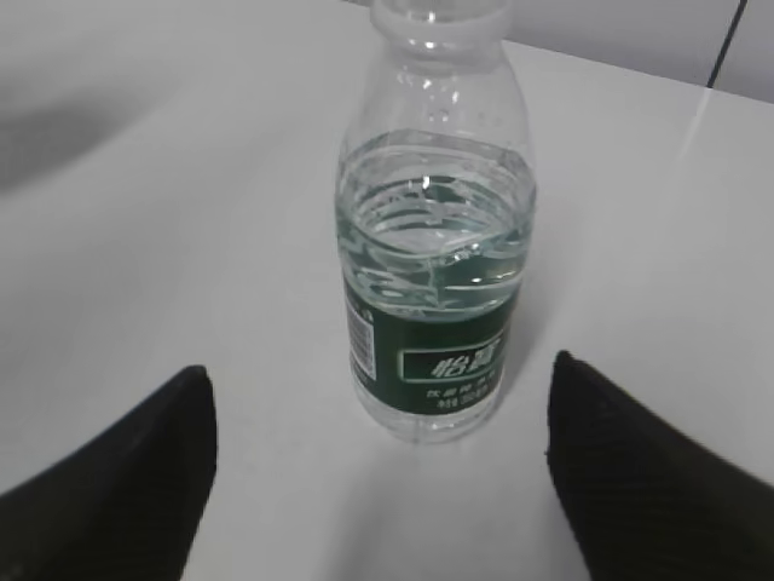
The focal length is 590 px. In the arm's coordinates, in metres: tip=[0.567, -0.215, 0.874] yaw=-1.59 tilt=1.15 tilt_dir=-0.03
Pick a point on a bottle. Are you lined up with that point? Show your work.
Bottle: at (437, 188)
Spot straight below the gripper: (377, 557)
Gap right in the picture: about 0.015 m
Gap up in the picture: about 0.059 m
Picture right, in the arm's axes = (cos(yaw), sin(yaw)) = (cos(-1.59), sin(-1.59)) = (-0.019, -1.000)
Picture up, in the arm's axes = (-sin(yaw), cos(yaw)) = (1.000, -0.019)
Move = gap right * picture right + gap up * picture up = 0.015 * (-0.019, -1.000) + 0.059 * (1.000, -0.019) = (0.059, -0.016) m
New position = tip + move = (0.567, -0.215) + (0.059, -0.016) = (0.626, -0.231) m
Distance to move = sqrt(0.059^2 + (-0.016)^2) = 0.061 m
Lined up (within 0.02 m)? 0.061 >= 0.02, so no
